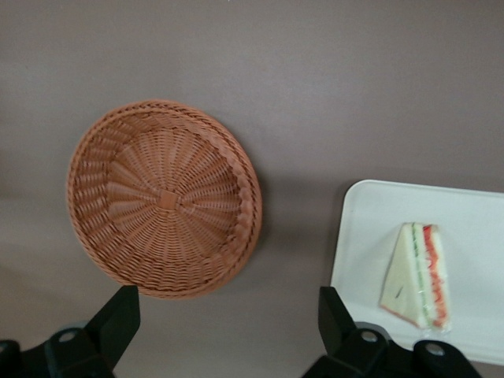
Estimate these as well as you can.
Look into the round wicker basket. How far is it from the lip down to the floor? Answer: 1.8 inches
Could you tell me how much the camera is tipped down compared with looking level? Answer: 77°
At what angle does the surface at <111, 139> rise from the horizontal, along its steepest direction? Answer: 60°
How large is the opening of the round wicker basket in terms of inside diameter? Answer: 10.8 inches
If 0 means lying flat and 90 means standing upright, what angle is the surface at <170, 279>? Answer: 58°
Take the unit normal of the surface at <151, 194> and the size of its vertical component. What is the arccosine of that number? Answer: 2°
